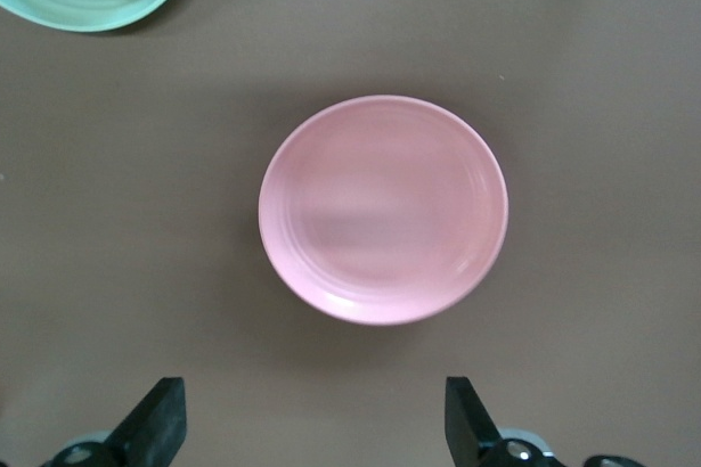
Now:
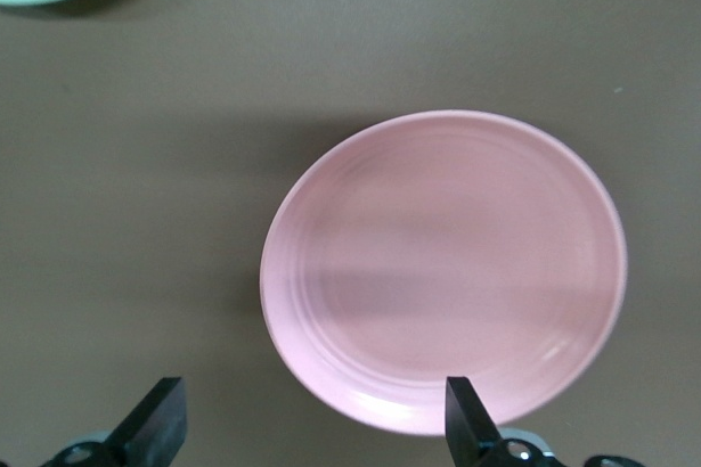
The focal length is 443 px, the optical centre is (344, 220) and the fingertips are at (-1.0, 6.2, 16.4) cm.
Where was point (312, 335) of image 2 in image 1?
[298, 257]
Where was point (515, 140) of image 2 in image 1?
[429, 116]
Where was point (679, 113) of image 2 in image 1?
[545, 93]
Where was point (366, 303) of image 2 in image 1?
[335, 234]
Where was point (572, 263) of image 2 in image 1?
[474, 204]
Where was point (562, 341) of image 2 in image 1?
[469, 256]
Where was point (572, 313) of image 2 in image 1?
[475, 238]
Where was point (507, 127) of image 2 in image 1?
[422, 106]
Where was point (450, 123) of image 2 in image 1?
[383, 104]
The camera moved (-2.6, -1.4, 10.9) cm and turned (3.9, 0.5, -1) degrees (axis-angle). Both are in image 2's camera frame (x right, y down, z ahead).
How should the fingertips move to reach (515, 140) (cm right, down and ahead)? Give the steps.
Same point in image 1: (429, 116)
Lens distortion: small
Without the rotation = (429, 116) rotated by (-3.9, -0.5, 1) degrees = (425, 149)
Shift in x = 425 − 515 = -90 px
Pixels from centre = 425 − 344 = 81 px
Depth = (focal length × move right − pixels from centre × move ahead) ÷ shift = (443 × (-2.6) − 81 × 10.9) ÷ (-90) = (-1151.8 − 882.9) ÷ (-90) = -2034.7 ÷ (-90) = 22.6 cm
Right of the camera = (x − centre x) × depth ÷ focal length = (515 − 344) × 22.6 ÷ 443 = 8.7 cm
Down from the camera = (y − centre y) × depth ÷ focal length = (140 − 220) × 22.6 ÷ 443 = -4.1 cm
From the fingertips = (right, down, depth) − fingertips = (8.7, -4.1, 22.6) − (-1.0, 6.2, 16.4) = (9.7, -10.3, 6.2) cm
Between the fingers? no
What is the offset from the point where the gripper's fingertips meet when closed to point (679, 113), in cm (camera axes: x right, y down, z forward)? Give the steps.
Same point in image 1: (545, 93)
Lens distortion: small
Without the rotation = (545, 93) rotated by (-3.9, -0.5, 1) degrees = (539, 129)
Shift in x = 539 − 679 = -140 px
Pixels from centre = 539 − 344 = 195 px
Depth = (focal length × move right − pixels from centre × move ahead) ÷ shift = (443 × (-2.6) − 195 × 10.9) ÷ (-140) = (-1151.8 − 2125.5) ÷ (-140) = -3277.3 ÷ (-140) = 23.4 cm
Right of the camera ≈ 17.9 cm
Down from the camera ≈ -5.7 cm
From the fingertips = (right, down, depth) − fingertips = (17.9, -5.7, 23.4) − (-1.0, 6.2, 16.4) = (18.9, -11.9, 7.0) cm
Between the fingers? no
